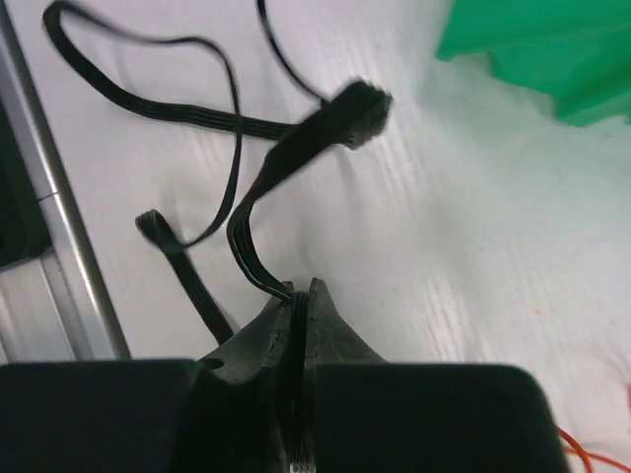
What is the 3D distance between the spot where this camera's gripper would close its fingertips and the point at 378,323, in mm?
32

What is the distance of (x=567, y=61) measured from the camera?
0.372ft

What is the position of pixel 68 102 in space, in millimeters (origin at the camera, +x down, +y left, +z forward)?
(-56, 101, 157)

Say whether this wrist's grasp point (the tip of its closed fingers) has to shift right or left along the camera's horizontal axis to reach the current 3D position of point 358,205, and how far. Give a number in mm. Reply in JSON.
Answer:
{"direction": "right", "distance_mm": 21}

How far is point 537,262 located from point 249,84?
0.131 meters

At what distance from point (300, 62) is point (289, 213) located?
0.058 m

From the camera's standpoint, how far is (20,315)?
16.3 cm

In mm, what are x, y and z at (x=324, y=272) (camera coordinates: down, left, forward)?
(13, -3, 153)

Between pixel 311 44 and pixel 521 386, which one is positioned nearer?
pixel 521 386

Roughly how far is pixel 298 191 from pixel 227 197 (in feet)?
0.093

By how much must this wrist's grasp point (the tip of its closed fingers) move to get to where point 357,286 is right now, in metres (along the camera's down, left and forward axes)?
(-0.001, -0.021, 0.004)

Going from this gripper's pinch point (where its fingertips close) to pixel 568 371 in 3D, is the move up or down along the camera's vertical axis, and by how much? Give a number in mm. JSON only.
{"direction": "down", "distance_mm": 32}

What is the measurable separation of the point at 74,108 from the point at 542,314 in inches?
7.99

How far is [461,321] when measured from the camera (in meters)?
0.151

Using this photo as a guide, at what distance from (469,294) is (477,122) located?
65 mm

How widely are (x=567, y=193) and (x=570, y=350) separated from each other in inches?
2.37

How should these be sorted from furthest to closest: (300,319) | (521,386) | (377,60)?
(377,60)
(300,319)
(521,386)

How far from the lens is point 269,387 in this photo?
0.052 meters

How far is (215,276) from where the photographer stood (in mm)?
156

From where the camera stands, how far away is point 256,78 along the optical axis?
15.1 cm

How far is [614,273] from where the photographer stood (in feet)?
0.479

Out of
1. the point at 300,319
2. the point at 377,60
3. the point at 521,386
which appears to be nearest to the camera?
the point at 521,386

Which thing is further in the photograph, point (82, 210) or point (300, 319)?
point (82, 210)

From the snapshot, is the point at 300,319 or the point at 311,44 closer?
the point at 300,319

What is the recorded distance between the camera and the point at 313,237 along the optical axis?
153 millimetres

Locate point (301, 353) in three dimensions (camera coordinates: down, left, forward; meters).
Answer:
(0.025, 0.003, 0.084)

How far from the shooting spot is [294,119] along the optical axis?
0.495 feet
